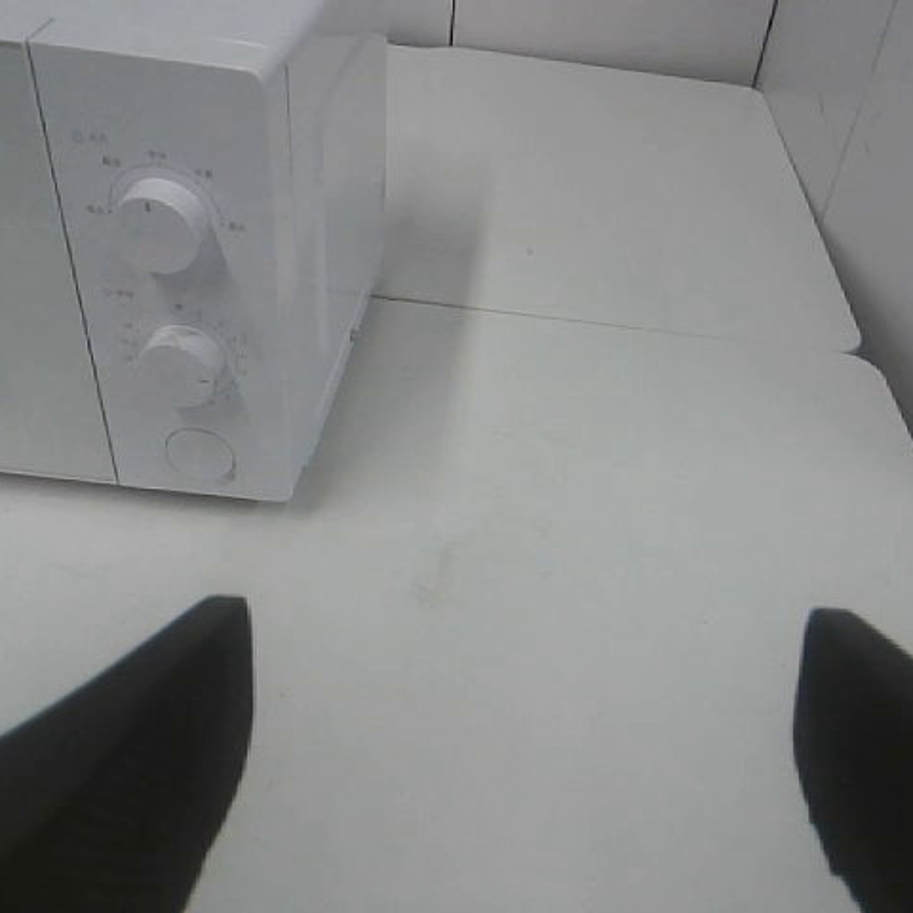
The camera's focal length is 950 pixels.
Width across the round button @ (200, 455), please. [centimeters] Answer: About 3.5 cm across.
